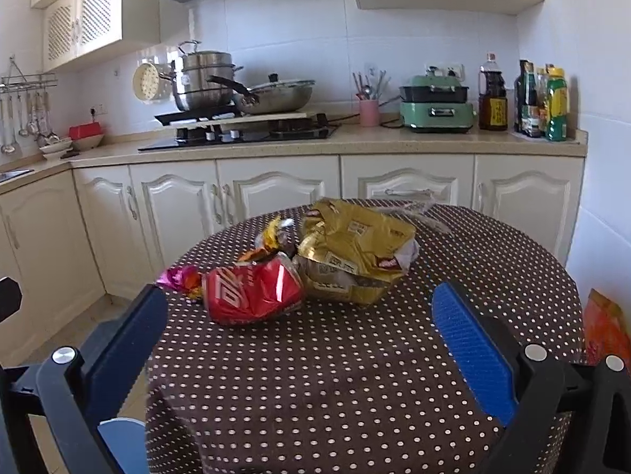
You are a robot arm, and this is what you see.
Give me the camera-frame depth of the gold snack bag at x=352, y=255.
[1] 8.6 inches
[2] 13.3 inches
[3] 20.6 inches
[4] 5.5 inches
[2]
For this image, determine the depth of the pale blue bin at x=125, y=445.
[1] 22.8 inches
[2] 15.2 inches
[1]
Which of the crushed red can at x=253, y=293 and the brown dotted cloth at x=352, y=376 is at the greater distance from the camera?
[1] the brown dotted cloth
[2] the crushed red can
[2]
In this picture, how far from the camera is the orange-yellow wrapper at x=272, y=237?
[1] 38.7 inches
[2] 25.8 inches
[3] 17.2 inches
[3]
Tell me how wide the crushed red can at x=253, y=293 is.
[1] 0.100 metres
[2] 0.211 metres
[1]
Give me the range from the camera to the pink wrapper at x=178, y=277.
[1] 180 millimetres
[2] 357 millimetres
[2]
